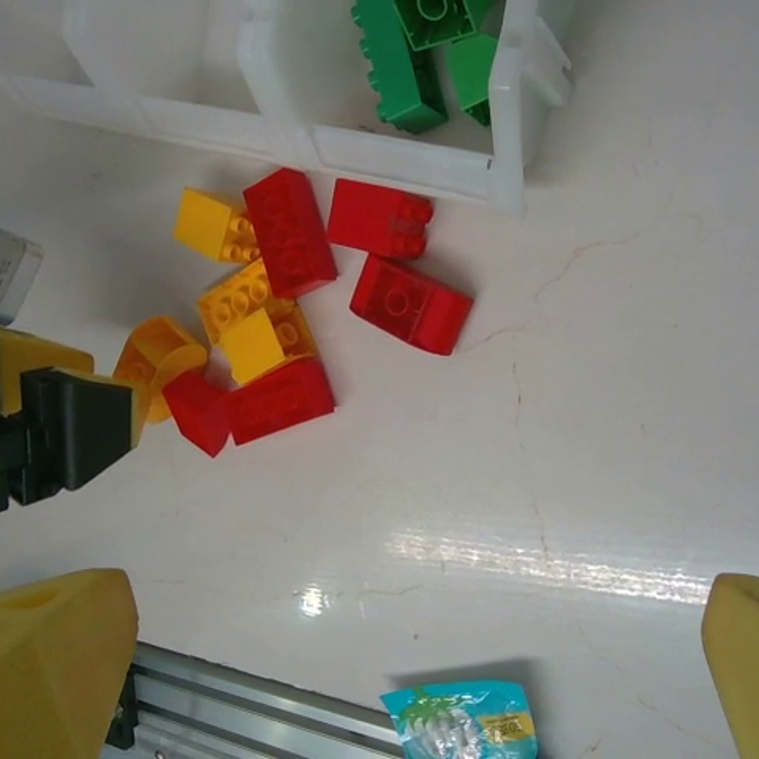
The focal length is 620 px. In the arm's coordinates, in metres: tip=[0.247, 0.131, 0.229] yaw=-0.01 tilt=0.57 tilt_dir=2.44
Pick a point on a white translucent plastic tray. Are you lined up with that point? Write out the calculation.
White translucent plastic tray: at (247, 78)
Going straight down, the gripper lands at: (627, 405)
Error right in the picture ≈ -0.155 m
Error up in the picture ≈ 0.145 m
Picture right, in the arm's axes = (cos(yaw), sin(yaw)) = (cos(-0.01), sin(-0.01)) = (1.000, -0.010)
Picture up, in the arm's axes = (-sin(yaw), cos(yaw)) = (0.010, 1.000)
Move = error right × picture right + error up × picture up = -0.155 × (1.000, -0.010) + 0.145 × (0.010, 1.000) = (-0.154, 0.147) m
Target = tip + move = (0.247, 0.131) + (-0.154, 0.147) = (0.093, 0.278) m
Length of the move = √((-0.154)² + 0.147²) = 0.213 m
Lined up (within 0.02 m)? 0.213 ≥ 0.02, so no
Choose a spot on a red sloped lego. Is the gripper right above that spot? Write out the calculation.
Red sloped lego: at (282, 206)
Going straight down, the gripper lands at: (627, 405)
Error right in the picture ≈ -0.179 m
Error up in the picture ≈ 0.099 m
Picture right, in the arm's axes = (cos(yaw), sin(yaw)) = (cos(-0.01), sin(-0.01)) = (1.000, -0.010)
Picture up, in the arm's axes = (-sin(yaw), cos(yaw)) = (0.010, 1.000)
Move = error right × picture right + error up × picture up = -0.179 × (1.000, -0.010) + 0.099 × (0.010, 1.000) = (-0.178, 0.101) m
Target = tip + move = (0.247, 0.131) + (-0.178, 0.101) = (0.069, 0.232) m
Length of the move = √((-0.178)² + 0.101²) = 0.205 m
Lined up (within 0.02 m)? 0.205 ≥ 0.02, so no
